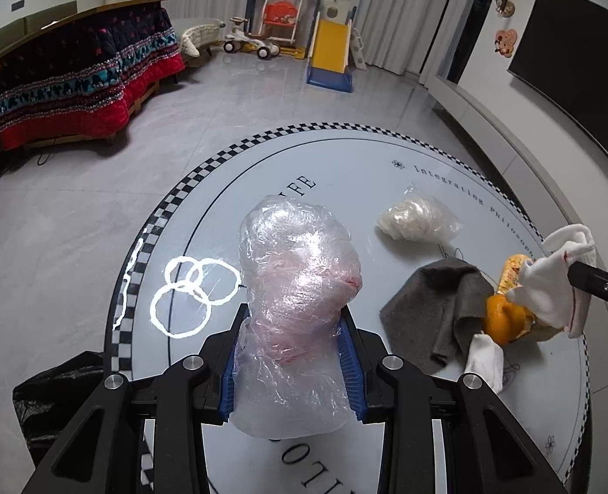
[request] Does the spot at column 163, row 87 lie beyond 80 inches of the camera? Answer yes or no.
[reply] No.
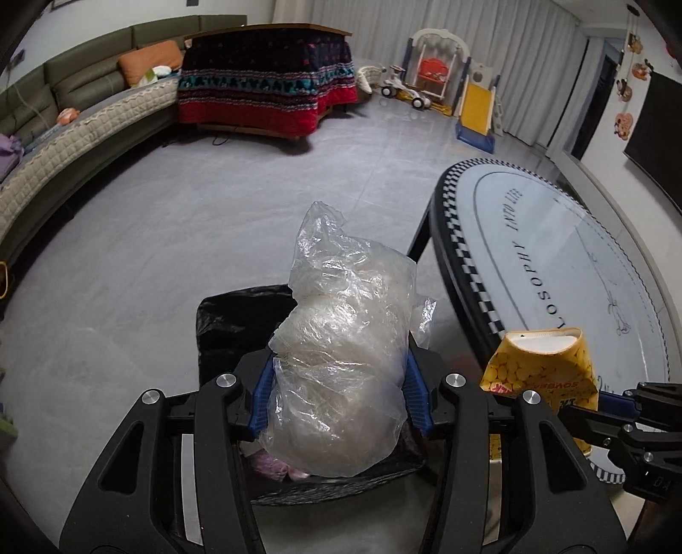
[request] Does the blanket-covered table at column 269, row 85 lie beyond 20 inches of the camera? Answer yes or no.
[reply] Yes.
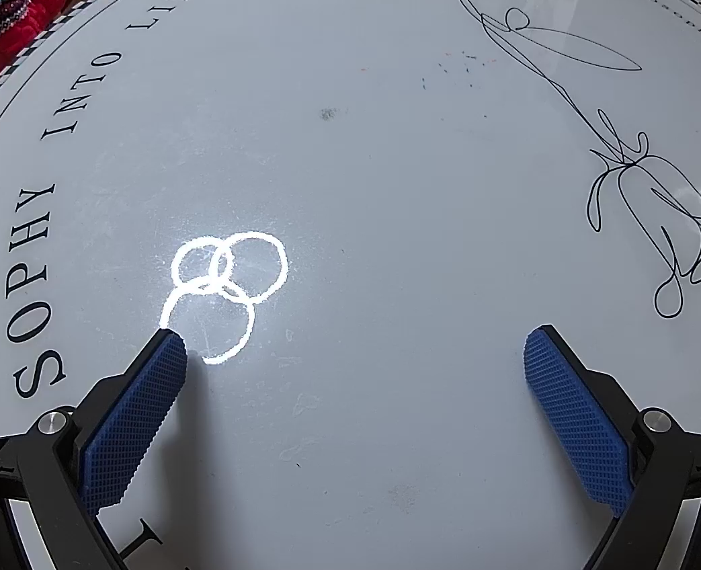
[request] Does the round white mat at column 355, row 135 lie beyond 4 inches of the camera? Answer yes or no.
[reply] Yes.
